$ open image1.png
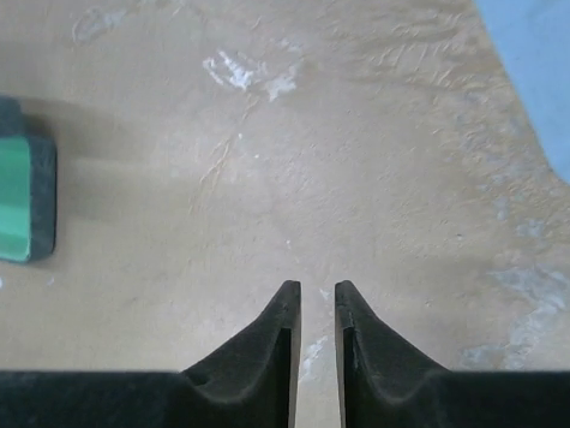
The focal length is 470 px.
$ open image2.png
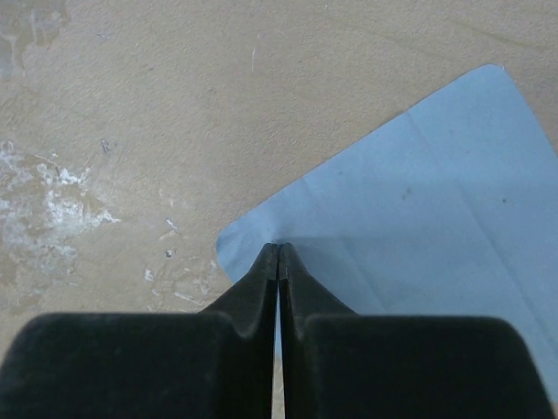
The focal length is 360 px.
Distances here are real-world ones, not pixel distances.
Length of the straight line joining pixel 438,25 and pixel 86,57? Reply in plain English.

The distance of pixel 438,25 from pixel 86,57 is about 144mm.

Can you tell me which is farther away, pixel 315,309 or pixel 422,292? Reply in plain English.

Comparing pixel 315,309 with pixel 422,292, the object at greater depth is pixel 422,292.

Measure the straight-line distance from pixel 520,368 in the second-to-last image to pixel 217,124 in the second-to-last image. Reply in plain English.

Measured point to point, pixel 520,368 in the second-to-last image and pixel 217,124 in the second-to-last image are 169mm apart.

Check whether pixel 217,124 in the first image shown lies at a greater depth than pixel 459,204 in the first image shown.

yes

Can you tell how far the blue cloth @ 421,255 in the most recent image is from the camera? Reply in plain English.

Relative to the camera, the blue cloth @ 421,255 in the most recent image sits at a depth of 148mm.

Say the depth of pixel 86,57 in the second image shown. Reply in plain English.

The distance from the camera to pixel 86,57 in the second image shown is 152mm.

